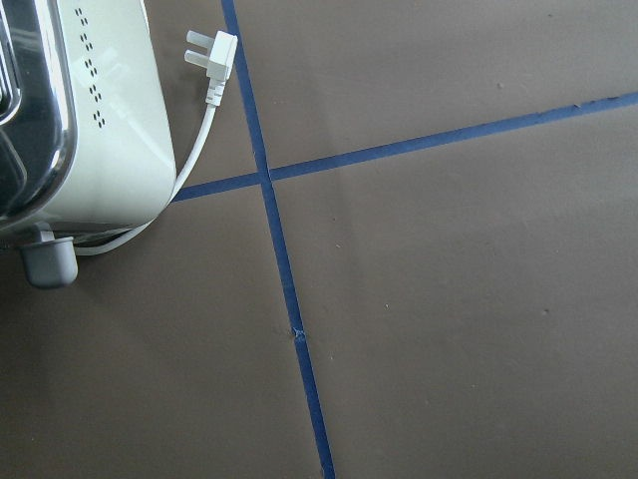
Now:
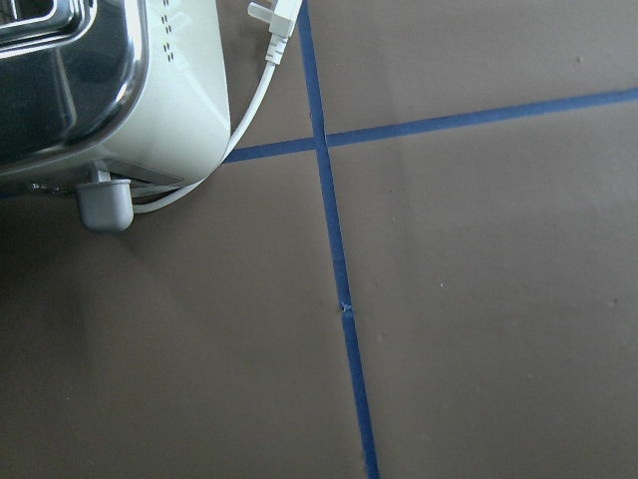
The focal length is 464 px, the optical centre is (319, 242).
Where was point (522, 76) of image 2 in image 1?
[449, 105]
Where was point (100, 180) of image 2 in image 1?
[43, 240]
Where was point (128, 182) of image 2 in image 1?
[70, 239]
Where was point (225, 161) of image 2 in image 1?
[173, 200]
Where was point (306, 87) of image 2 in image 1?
[247, 125]
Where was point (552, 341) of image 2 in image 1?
[493, 350]
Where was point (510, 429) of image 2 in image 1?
[460, 436]
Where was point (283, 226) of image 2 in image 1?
[234, 258]
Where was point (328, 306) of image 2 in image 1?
[281, 332]
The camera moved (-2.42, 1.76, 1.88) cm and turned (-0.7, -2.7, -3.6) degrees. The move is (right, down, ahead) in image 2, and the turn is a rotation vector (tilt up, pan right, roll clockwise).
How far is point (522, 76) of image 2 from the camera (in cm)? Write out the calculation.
Same point in image 1: (449, 105)
Lens distortion: small
With the camera's turn undone = (449, 105) rotated by (0.7, 2.7, 3.6) degrees = (482, 106)
Disparity in x = 482 - 522 = -40 px
Pixels from centre = 482 - 319 = 163 px
Depth = (focal length * move right - pixels from centre * move ahead) / disparity = (464 * (-2.42) - 163 * 1.88) / (-40) = (-1122.88 - 306.44) / (-40) = -1429.32 / (-40) = 35.7 cm
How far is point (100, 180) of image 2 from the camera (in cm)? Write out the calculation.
Same point in image 1: (43, 240)
Lens distortion: small
With the camera's turn undone = (43, 240) rotated by (0.7, 2.7, 3.6) degrees = (73, 218)
Disparity in y = 218 - 180 = 38 px
Pixels from centre = 218 - 242 = -24 px
Depth = (focal length * move down - pixels from centre * move ahead) / disparity = (464 * 1.76 - (-24) * 1.88) / 38 = (816.64 - (-45.12)) / 38 = 861.76 / 38 = 22.7 cm
